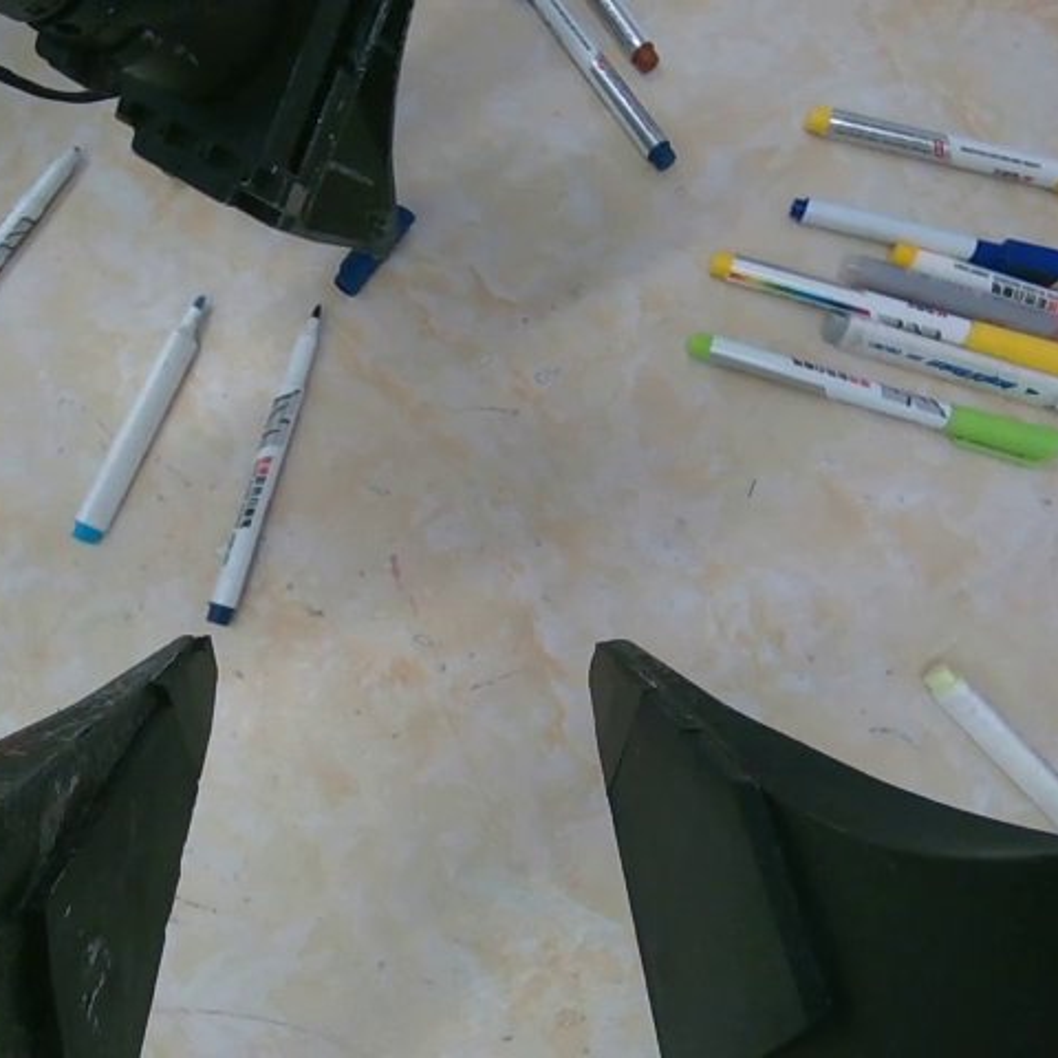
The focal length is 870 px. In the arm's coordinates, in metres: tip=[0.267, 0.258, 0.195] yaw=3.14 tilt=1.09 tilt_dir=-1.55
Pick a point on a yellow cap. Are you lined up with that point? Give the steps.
Yellow cap: at (1012, 347)
Where the gripper would land, going straight down: (432, 694)
Offset right in the image ≈ 0.221 m
Offset up in the image ≈ 0.130 m
Image right, in the arm's axes = (cos(yaw), sin(yaw)) = (cos(3.14), sin(3.14)) = (-1.000, 0.002)
Image up, in the arm's axes = (-sin(yaw), cos(yaw)) = (-0.002, -1.000)
Move = offset right × image right + offset up × image up = 0.221 × (-1.000, 0.002) + 0.130 × (-0.002, -1.000) = (-0.221, -0.130) m
New position = tip + move = (0.267, 0.258) + (-0.221, -0.130) = (0.046, 0.128) m
Length of the move = √((-0.221)² + (-0.130)²) = 0.256 m
Lined up (within 0.02 m)? 0.256 ≥ 0.02, so no
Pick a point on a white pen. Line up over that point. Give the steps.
White pen: at (131, 446)
Where the gripper would land, going straight down: (432, 694)
Offset right in the image ≈ -0.121 m
Offset up in the image ≈ 0.098 m
Image right, in the arm's axes = (cos(yaw), sin(yaw)) = (cos(3.14), sin(3.14)) = (-1.000, 0.002)
Image up, in the arm's axes = (-sin(yaw), cos(yaw)) = (-0.002, -1.000)
Move = offset right × image right + offset up × image up = -0.121 × (-1.000, 0.002) + 0.098 × (-0.002, -1.000) = (0.121, -0.098) m
New position = tip + move = (0.267, 0.258) + (0.121, -0.098) = (0.388, 0.160) m
Length of the move = √(0.121² + (-0.098)²) = 0.156 m
Lined up before moving (within 0.02 m)? 0.156 ≥ 0.02, so no
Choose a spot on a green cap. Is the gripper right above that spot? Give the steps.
Green cap: at (997, 435)
Where the gripper would land, going straight down: (432, 694)
Offset right in the image ≈ 0.213 m
Offset up in the image ≈ 0.096 m
Image right, in the arm's axes = (cos(yaw), sin(yaw)) = (cos(3.14), sin(3.14)) = (-1.000, 0.002)
Image up, in the arm's axes = (-sin(yaw), cos(yaw)) = (-0.002, -1.000)
Move = offset right × image right + offset up × image up = 0.213 × (-1.000, 0.002) + 0.096 × (-0.002, -1.000) = (-0.213, -0.096) m
New position = tip + move = (0.267, 0.258) + (-0.213, -0.096) = (0.054, 0.162) m
Length of the move = √((-0.213)² + (-0.096)²) = 0.234 m
Lined up (within 0.02 m)? 0.234 ≥ 0.02, so no
